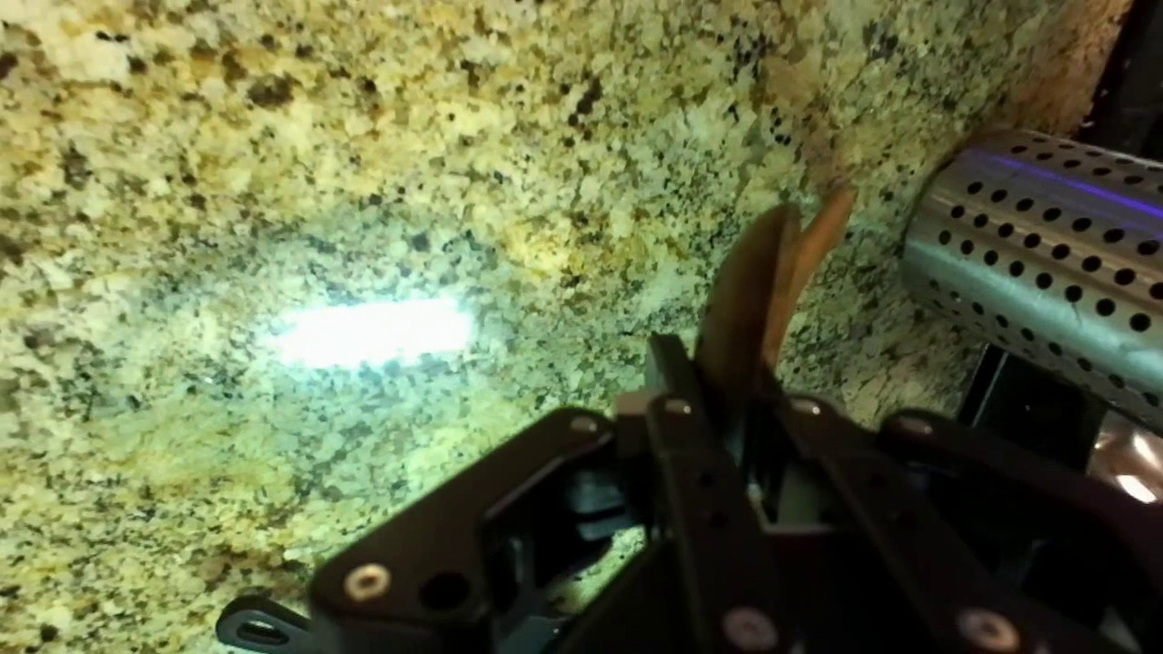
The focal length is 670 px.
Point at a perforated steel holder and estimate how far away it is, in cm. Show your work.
Location: (1046, 264)
Edge pixels: (1027, 358), (1077, 143)
Size in the image = sqrt((1077 - 1027)^2 + (358 - 143)^2) = 221 px
Physical size: about 11.6 cm
Depth = focal length * physical size / size in the image = 670 * 11.6 / 221 = 35.2 cm
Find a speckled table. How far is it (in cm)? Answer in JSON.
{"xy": [363, 181], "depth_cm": 27.3}
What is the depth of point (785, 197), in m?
0.359
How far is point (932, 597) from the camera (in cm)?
7.3
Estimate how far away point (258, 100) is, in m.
0.246
